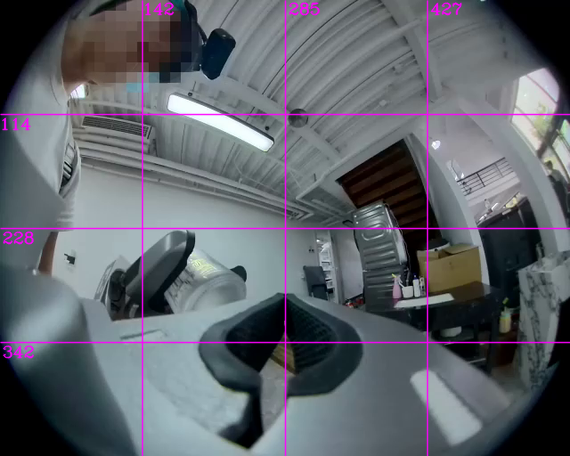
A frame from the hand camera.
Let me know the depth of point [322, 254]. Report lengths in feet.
approximately 11.5 ft

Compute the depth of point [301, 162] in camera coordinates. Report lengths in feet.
approximately 7.0 ft

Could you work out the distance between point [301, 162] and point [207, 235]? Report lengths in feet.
approximately 6.4 ft

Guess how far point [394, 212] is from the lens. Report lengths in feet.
approximately 7.3 ft

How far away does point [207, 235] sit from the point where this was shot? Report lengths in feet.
approximately 6.4 ft

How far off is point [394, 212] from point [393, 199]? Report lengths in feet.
approximately 1.0 ft

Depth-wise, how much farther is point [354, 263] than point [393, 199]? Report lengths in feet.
approximately 6.0 ft

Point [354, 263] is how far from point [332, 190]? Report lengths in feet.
approximately 8.8 ft

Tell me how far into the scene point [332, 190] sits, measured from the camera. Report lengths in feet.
approximately 8.0 ft

